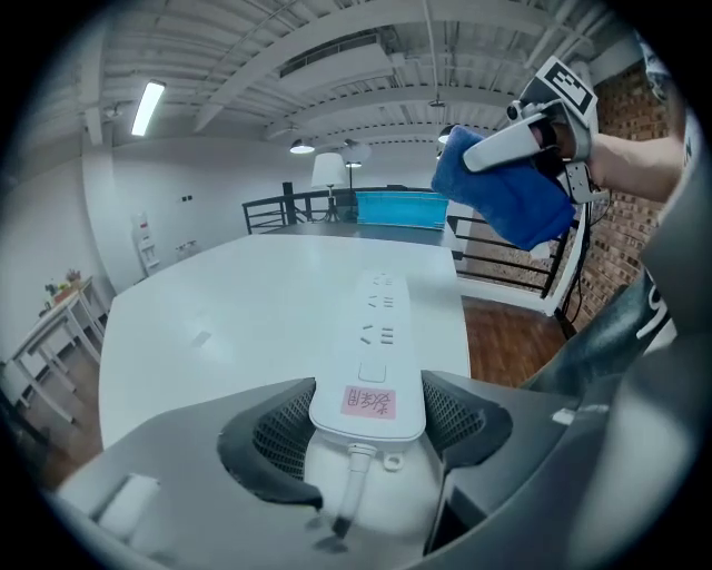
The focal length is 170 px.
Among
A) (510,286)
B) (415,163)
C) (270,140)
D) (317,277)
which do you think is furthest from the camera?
(415,163)

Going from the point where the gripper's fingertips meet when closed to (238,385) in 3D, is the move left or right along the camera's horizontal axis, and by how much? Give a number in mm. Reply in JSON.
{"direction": "left", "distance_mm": 104}

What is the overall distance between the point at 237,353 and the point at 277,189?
476.2 centimetres

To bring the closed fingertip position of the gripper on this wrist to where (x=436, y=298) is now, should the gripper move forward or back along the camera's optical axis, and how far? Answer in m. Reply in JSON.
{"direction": "forward", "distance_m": 0.089}

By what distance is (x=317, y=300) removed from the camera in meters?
0.21

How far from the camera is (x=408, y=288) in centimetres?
22.4

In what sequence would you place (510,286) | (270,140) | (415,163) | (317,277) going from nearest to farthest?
(317,277) < (510,286) < (270,140) < (415,163)

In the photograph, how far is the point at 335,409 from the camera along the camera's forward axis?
82 millimetres

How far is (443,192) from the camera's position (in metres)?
0.15

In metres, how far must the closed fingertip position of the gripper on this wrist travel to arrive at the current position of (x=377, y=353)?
0.01

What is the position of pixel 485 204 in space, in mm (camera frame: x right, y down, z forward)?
(127, -84, 136)

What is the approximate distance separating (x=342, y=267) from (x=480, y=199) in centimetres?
23.1

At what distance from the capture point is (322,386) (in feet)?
0.32

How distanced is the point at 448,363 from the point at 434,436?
5.7 cm

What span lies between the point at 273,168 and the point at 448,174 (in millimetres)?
4816

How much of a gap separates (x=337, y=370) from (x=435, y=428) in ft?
0.24

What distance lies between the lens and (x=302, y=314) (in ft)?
0.61

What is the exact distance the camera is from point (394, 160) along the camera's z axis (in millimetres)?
3985

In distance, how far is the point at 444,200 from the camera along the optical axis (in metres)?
0.58

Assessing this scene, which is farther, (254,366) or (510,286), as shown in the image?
(510,286)

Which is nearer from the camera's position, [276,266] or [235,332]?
[235,332]

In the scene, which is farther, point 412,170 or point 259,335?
point 412,170

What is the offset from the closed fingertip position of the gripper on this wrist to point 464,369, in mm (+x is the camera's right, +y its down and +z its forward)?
(74, 11, 2)

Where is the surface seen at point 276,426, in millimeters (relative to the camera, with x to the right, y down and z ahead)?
(-40, 67, 62)

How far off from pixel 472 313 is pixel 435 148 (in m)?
4.66

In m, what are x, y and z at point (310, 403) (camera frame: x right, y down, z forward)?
(-0.030, 0.071, 0.087)

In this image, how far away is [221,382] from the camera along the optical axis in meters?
0.10
